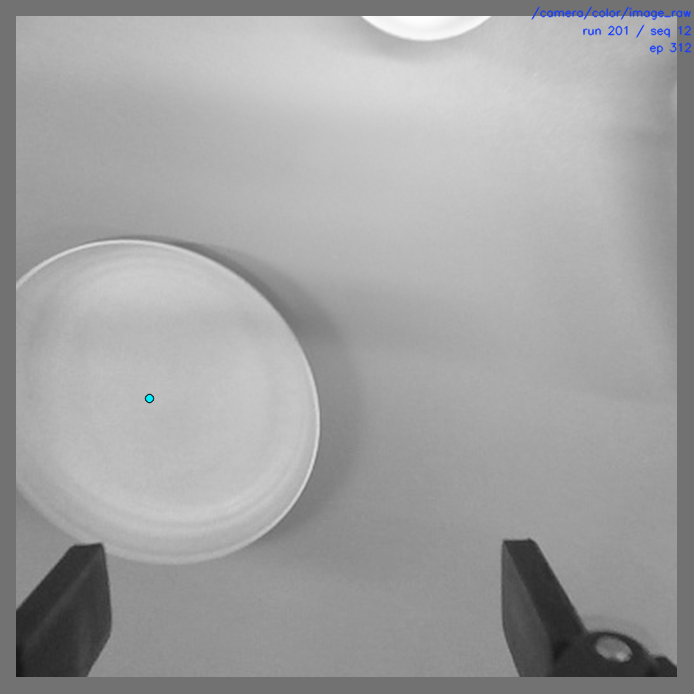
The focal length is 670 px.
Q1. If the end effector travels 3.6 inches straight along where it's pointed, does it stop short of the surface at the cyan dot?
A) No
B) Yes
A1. B) Yes

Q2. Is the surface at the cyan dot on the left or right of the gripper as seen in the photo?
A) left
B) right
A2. A) left

